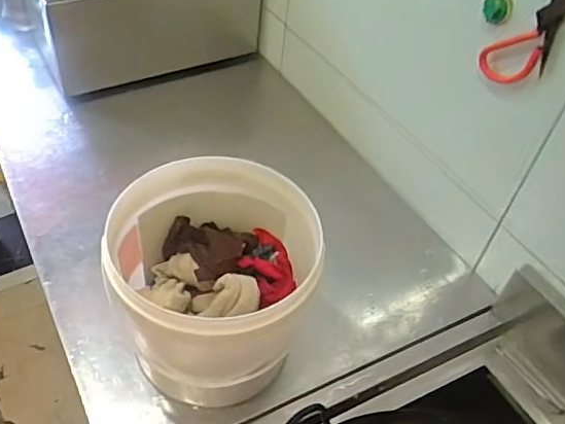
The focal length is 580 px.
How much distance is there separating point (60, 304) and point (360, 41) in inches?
26.04

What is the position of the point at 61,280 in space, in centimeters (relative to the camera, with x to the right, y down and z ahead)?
(-32.0, 9.9, 81.2)

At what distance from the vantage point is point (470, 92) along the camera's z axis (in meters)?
0.769

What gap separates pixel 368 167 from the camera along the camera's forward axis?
999mm

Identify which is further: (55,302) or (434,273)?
(434,273)

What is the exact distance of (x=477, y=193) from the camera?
30.98 inches

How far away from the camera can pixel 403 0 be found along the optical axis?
951 mm

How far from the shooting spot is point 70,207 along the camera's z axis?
901 millimetres

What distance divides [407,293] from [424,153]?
20.5 cm

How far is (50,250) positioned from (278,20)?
0.577 metres

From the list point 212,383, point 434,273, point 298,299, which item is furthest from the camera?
point 434,273

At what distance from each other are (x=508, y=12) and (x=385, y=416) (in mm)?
480

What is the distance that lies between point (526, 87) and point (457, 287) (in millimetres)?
308

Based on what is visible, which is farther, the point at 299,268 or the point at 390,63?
the point at 390,63

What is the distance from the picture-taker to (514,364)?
30.28 inches

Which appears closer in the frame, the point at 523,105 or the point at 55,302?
the point at 523,105

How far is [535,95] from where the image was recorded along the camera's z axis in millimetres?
655

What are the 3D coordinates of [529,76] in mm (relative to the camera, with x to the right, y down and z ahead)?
(254, -140, 631)

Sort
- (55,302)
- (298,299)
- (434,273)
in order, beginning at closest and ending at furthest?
(298,299) → (55,302) → (434,273)

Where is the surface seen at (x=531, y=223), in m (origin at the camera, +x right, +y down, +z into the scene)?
(0.288, 0.014, 0.709)

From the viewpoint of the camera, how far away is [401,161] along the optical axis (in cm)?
92.2

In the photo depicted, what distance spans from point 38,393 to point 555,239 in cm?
127.6

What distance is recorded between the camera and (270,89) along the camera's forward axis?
113.9 cm
